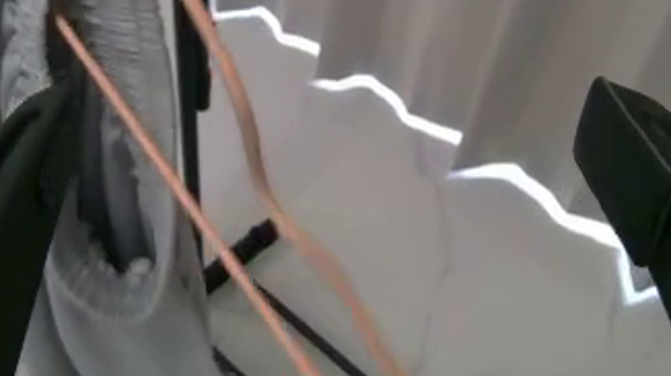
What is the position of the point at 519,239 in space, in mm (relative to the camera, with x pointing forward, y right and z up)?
(1402, 370, -101)

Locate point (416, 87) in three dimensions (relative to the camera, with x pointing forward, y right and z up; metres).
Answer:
(1.536, 0.184, 0.235)

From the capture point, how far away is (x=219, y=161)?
1.43m

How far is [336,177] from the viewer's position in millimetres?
1451

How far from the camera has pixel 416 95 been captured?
1.55 m

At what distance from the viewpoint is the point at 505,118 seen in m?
1.41

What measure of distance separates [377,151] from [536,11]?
18.39 inches

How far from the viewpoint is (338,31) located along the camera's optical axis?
1.54 metres

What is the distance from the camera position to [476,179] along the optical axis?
1.50 metres

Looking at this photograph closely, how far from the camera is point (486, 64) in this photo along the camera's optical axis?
135.1 centimetres

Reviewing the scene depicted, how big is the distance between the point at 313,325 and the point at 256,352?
11.4cm

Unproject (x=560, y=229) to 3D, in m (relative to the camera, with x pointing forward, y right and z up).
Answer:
(1.433, 0.463, -0.082)

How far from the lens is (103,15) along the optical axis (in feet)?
1.02

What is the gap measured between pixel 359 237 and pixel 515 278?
0.31 meters

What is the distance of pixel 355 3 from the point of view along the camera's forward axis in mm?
1484

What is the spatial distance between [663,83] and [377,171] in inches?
22.97

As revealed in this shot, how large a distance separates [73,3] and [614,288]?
126.5 centimetres

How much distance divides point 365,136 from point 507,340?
1.790 ft
